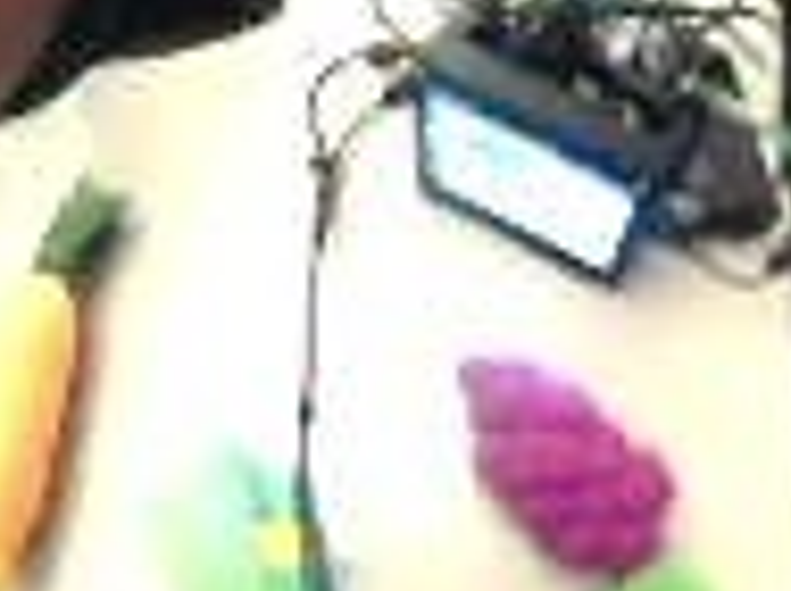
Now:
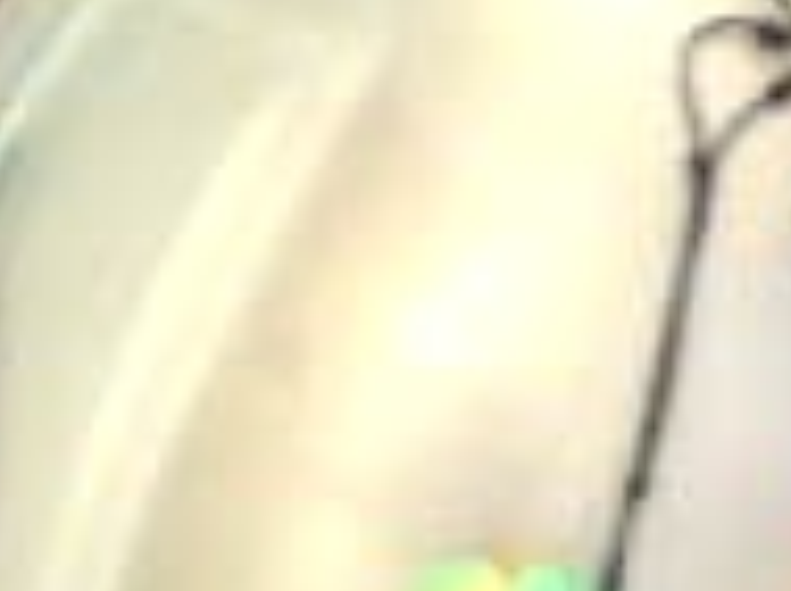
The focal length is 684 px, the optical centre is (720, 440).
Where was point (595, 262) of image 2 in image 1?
[237, 265]
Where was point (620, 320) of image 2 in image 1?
[256, 306]
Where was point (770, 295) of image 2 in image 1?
[389, 260]
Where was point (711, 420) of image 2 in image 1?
[342, 375]
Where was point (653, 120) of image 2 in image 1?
[286, 147]
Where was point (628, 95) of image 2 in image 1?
[266, 133]
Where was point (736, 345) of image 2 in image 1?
[360, 307]
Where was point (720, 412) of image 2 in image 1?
[349, 366]
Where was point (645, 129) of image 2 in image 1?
[279, 155]
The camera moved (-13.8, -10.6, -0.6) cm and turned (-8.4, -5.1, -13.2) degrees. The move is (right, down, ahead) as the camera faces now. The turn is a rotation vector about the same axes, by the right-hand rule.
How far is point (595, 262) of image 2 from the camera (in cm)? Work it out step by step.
In image 1: (237, 265)
Lens distortion: too large to triangulate
Estimated depth: about 29.8 cm
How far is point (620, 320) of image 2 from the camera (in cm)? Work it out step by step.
In image 1: (256, 306)
Lens distortion: too large to triangulate
Estimated depth: about 29.9 cm
